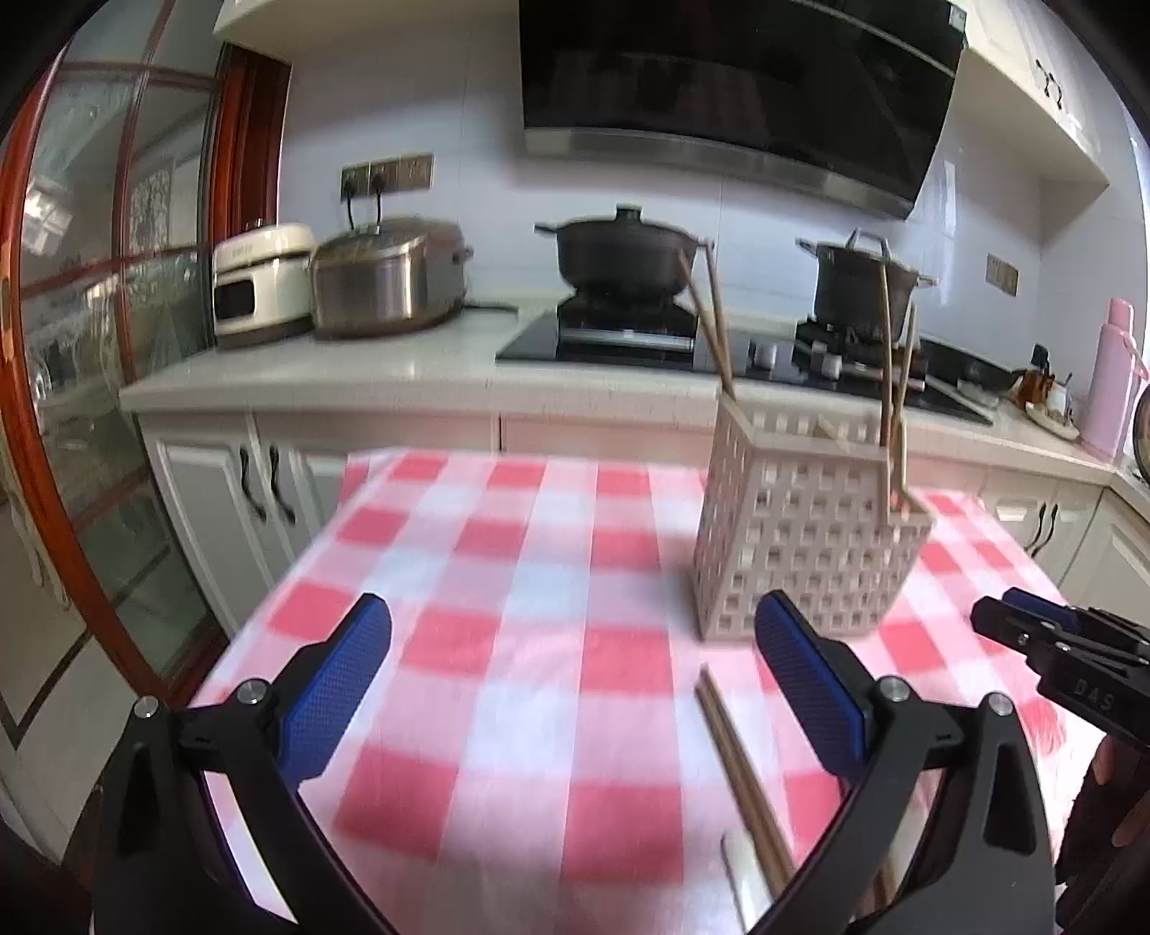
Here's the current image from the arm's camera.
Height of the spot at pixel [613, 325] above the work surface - 4.9 inches
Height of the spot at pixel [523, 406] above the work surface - 2.7 inches
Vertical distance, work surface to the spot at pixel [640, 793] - 0.0 inches
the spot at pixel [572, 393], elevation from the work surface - 3.4 inches
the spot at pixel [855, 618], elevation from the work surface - 1.0 inches
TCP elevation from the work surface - 5.2 inches
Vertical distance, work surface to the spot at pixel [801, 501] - 4.6 inches
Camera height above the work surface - 8.8 inches
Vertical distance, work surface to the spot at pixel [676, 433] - 1.8 inches
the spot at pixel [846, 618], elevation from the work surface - 1.0 inches
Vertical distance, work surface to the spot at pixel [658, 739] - 0.0 inches
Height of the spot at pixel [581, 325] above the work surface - 4.8 inches
